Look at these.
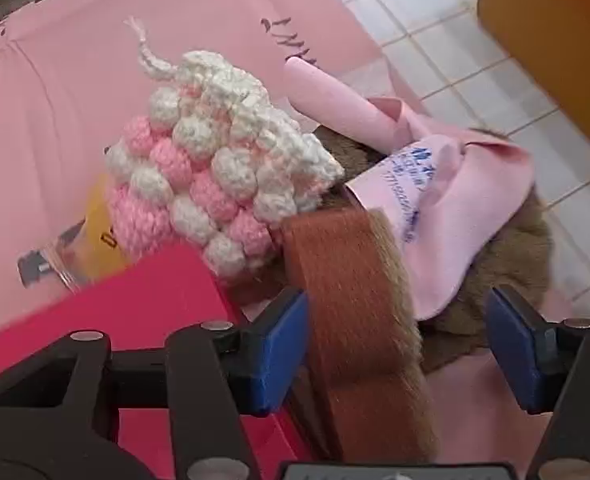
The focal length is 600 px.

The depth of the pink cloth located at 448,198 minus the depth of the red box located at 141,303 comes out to four centimetres.
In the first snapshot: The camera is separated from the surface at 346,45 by thirty-seven centimetres.
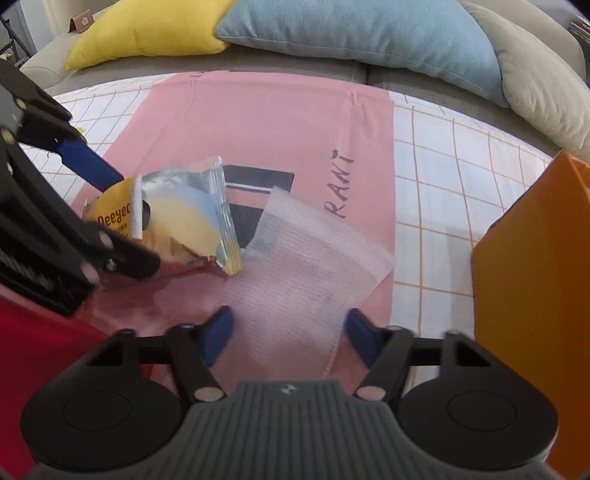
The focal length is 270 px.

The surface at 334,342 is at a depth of sixteen centimetres.
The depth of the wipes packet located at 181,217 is fifteen centimetres.
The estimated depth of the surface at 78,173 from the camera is fourteen centimetres.
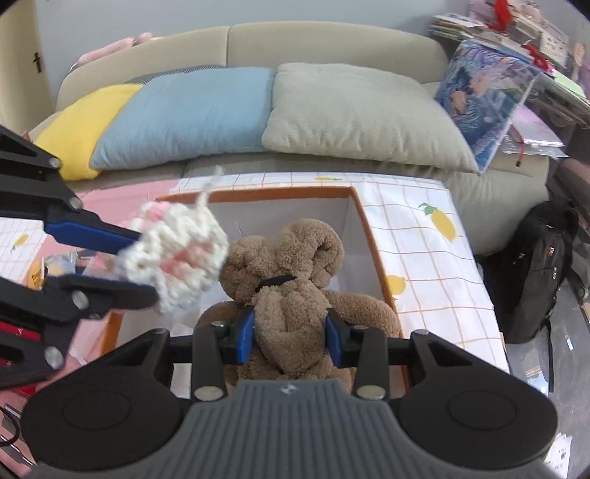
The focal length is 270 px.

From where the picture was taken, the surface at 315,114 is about forty-eight centimetres away.
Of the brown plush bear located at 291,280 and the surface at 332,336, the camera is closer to the surface at 332,336.
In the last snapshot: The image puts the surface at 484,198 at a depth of fifty-seven centimetres.
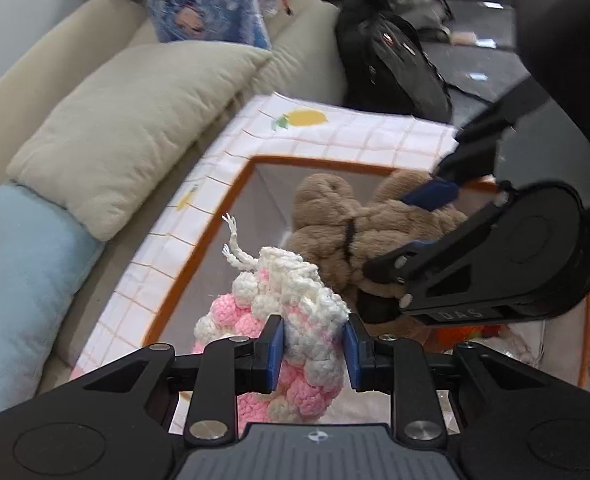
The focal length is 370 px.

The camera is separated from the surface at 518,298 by nine centimetres.
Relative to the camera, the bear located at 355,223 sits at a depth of twenty-two centimetres.
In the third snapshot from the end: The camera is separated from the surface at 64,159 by twelve centimetres.
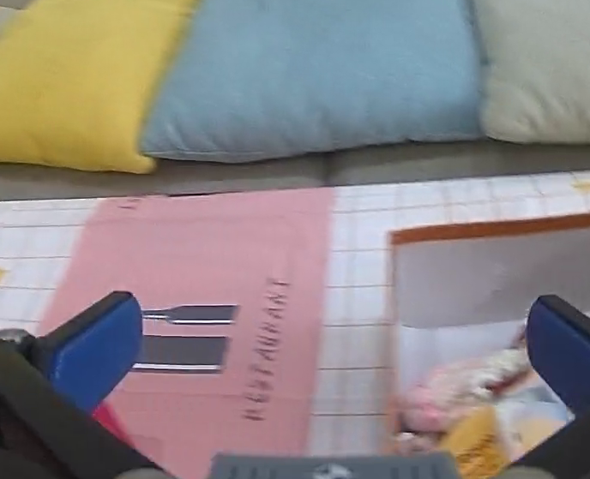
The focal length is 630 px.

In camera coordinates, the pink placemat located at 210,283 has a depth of sixty-five centimetres.
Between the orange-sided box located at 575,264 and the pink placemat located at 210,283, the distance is thirty-five centimetres.
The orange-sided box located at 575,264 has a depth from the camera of forty-nine centimetres.
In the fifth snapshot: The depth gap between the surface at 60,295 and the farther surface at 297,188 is thirteen centimetres.
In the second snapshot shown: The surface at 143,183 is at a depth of fifteen centimetres.
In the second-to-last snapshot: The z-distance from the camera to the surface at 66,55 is ninety-one centimetres.
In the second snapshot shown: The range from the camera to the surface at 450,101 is thirty-two centimetres.
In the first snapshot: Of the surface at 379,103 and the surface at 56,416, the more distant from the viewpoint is the surface at 379,103.
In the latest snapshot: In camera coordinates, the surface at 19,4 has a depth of one hundred forty-two centimetres.
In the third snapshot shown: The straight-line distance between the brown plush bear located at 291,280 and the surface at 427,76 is one hundred twenty-seven centimetres.
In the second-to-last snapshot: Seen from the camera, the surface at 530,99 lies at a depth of thirteen centimetres.
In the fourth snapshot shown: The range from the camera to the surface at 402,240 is twenty centimetres.
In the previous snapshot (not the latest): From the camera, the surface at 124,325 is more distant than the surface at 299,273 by twenty-seven centimetres.
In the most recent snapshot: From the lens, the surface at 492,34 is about seventy-five centimetres away.
